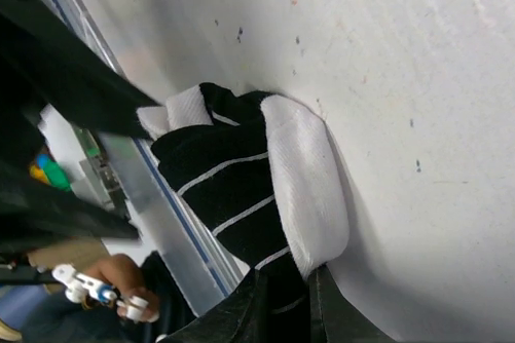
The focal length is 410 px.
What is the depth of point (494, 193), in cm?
7.7
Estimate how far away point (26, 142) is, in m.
0.18
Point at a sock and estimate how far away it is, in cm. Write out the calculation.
Position in the image: (249, 158)
Edges: (218, 240), (335, 167)
Size in the image = √((335 − 218)² + (240 − 167)²) = 138 px
Real size ≈ 4.3 cm
Depth = focal length × real size ÷ size in the image = 410 × 4.3 ÷ 138 = 12.8 cm
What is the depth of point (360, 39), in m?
0.09
